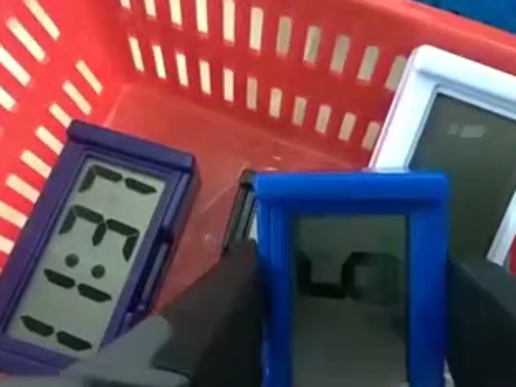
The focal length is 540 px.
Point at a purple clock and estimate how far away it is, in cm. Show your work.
Pixel: (75, 290)
Opposite edges: (22, 230), (154, 297)
Apparent size = √((154 - 22)² + (297 - 230)²) = 148 px
Physical size ≈ 3.5 cm
Distance from the camera = focal length × physical size / apparent size = 540 × 3.5 / 148 = 12.8 cm
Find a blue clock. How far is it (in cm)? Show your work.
Pixel: (351, 224)
Opposite edges: (267, 316), (444, 316)
Apparent size = 444 - 267 = 177 px
Physical size ≈ 3.0 cm
Distance from the camera = focal length × physical size / apparent size = 540 × 3.0 / 177 = 9.2 cm
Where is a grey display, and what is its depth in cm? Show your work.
Pixel: (60, 320)
Opposite edges: (49, 347), (124, 167)
Apparent size = √((124 - 49)² + (347 - 167)²) = 195 px
Physical size ≈ 4.5 cm
Distance from the camera = focal length × physical size / apparent size = 540 × 4.5 / 195 = 12.5 cm
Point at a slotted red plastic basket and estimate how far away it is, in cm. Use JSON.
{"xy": [116, 22], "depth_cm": 13.9}
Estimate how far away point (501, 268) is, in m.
0.09
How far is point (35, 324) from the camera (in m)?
0.12
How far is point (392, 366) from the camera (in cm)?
9.2
